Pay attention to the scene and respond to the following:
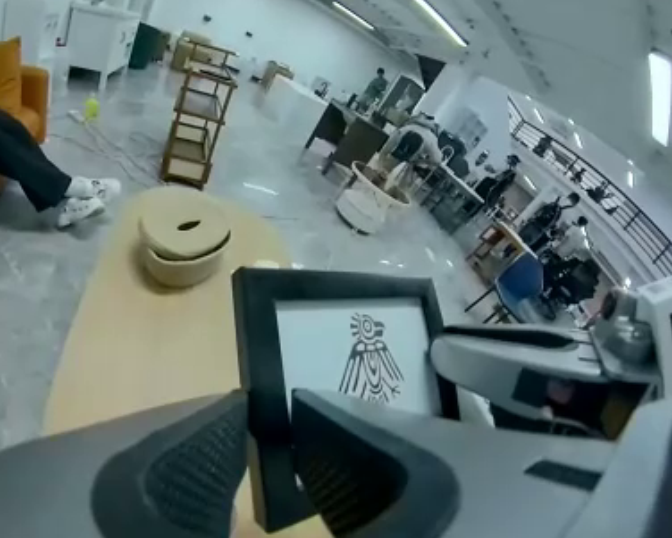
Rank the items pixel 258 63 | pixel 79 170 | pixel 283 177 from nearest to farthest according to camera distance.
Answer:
pixel 79 170 → pixel 283 177 → pixel 258 63

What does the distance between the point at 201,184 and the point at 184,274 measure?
120.8cm

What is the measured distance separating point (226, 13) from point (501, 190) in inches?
242.87

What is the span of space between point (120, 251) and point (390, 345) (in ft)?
1.881

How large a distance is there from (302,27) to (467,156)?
4.280 meters

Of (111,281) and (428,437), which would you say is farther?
(111,281)

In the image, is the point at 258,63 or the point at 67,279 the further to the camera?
the point at 258,63

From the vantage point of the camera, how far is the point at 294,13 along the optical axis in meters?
4.193

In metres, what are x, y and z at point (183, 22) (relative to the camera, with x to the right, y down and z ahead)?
(-2.692, -4.955, 3.530)

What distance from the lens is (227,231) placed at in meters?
0.569

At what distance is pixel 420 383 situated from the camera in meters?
0.166

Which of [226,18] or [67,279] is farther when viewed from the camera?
[226,18]

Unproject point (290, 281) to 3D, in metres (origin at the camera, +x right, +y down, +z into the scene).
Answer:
(-0.023, 0.006, 0.135)

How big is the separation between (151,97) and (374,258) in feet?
9.374

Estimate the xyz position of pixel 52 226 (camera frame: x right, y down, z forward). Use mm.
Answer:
(-1159, -175, 719)

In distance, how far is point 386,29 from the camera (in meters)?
4.821

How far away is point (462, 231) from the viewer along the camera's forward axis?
178.18 inches

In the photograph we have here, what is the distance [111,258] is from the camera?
0.428 meters

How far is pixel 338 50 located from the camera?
4946mm

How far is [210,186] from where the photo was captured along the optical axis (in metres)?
1.628

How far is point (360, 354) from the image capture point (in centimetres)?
14.4

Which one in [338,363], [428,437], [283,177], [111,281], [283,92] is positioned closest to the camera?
[428,437]

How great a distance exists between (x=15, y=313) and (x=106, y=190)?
59.1cm
